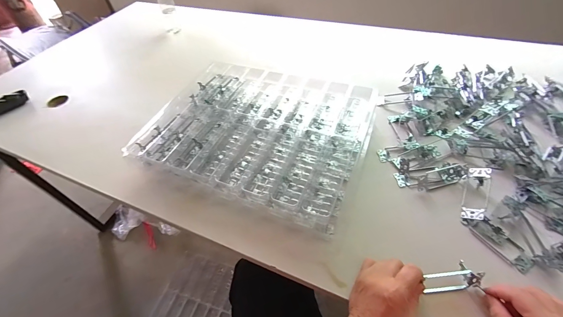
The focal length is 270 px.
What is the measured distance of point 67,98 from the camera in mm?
814

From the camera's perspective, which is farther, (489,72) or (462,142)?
(489,72)

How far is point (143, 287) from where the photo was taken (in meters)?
1.11

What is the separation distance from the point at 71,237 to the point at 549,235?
67.95 inches

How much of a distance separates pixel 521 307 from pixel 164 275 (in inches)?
46.73

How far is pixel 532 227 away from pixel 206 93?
0.68 meters

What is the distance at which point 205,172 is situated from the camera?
50.0cm

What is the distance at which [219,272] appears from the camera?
1.14 m

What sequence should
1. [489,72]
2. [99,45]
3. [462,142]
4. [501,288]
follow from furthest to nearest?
[99,45] > [489,72] > [462,142] > [501,288]

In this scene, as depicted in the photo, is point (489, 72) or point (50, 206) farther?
point (50, 206)

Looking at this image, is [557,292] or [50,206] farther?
[50,206]

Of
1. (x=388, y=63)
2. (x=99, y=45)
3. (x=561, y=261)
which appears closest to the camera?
(x=561, y=261)

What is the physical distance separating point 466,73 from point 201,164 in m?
0.69

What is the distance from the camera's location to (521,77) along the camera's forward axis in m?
0.65

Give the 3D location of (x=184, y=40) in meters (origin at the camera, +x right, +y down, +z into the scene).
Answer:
(-0.377, -0.459, 1.034)

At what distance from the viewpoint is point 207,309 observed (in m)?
1.04

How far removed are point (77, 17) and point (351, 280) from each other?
2708 mm

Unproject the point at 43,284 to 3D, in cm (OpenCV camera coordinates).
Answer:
(-109.1, 57.7, 121.6)

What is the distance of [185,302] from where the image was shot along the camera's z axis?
105.8cm

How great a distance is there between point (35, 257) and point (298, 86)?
57.55 inches

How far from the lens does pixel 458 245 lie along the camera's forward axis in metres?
0.43

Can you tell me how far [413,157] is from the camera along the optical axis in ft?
1.77

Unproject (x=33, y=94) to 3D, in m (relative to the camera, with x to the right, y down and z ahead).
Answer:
(-0.753, -0.195, 0.803)
